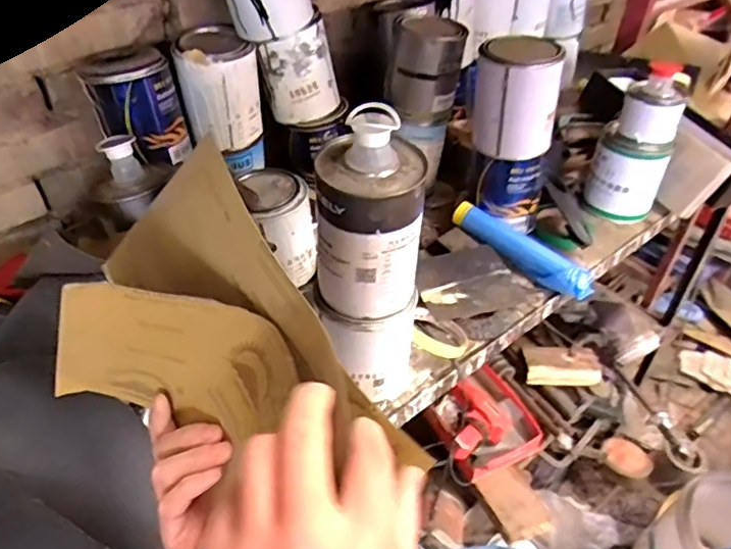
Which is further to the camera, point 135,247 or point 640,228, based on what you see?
point 640,228

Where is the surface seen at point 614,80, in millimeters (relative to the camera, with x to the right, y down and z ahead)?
(465, -363, 1107)

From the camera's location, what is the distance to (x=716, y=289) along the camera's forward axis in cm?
212.2

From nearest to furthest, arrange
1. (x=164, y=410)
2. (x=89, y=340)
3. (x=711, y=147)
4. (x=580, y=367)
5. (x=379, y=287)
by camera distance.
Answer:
(x=89, y=340) < (x=164, y=410) < (x=379, y=287) < (x=711, y=147) < (x=580, y=367)

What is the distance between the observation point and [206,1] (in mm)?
791

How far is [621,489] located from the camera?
61.88 inches

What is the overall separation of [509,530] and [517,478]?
0.092 meters

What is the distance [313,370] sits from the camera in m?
0.318

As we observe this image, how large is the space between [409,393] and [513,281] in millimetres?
233

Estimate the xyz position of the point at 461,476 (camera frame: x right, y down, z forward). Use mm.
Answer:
(169, 355, 1043)

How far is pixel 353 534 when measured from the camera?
8.92 inches

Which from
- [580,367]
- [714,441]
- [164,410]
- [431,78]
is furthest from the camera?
[714,441]

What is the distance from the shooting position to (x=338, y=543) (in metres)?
0.224

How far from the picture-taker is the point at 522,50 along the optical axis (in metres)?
0.764

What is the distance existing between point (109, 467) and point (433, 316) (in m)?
0.402

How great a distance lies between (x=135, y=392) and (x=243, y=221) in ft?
0.512

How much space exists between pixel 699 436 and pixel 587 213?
3.820ft

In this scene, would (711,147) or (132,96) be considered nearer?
(132,96)

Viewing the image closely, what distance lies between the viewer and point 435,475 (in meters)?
1.037

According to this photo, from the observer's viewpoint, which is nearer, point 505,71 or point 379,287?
point 379,287

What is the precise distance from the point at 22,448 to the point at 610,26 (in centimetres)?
155.5

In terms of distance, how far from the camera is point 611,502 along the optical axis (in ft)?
5.183

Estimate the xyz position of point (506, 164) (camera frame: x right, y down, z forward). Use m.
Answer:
(0.198, -0.154, 0.831)
